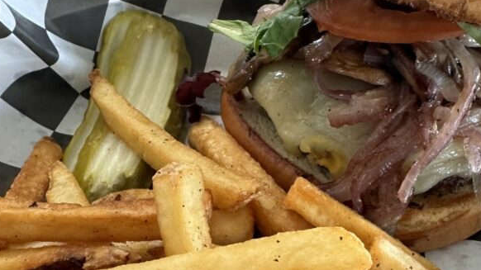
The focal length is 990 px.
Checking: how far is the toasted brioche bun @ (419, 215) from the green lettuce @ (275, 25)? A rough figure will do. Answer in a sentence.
The straight-line distance between the toasted brioche bun @ (419, 215) and the green lettuce @ (275, 25) is 80 millimeters.

